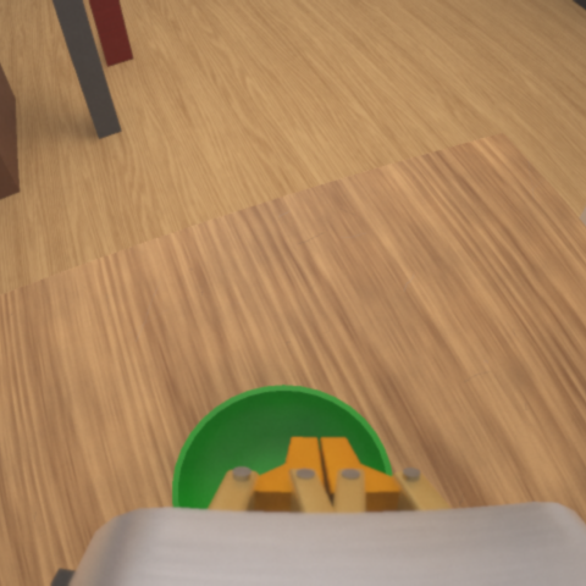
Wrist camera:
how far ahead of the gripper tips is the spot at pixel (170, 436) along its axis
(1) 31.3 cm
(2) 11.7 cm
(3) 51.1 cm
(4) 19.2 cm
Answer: 2
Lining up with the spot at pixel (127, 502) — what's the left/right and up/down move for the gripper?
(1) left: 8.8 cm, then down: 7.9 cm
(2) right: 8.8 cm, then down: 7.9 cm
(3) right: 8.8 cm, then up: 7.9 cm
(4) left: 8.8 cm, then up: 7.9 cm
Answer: 1
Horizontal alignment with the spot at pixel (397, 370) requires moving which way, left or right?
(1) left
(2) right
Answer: 2
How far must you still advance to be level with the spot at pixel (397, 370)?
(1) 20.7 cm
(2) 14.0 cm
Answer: 2
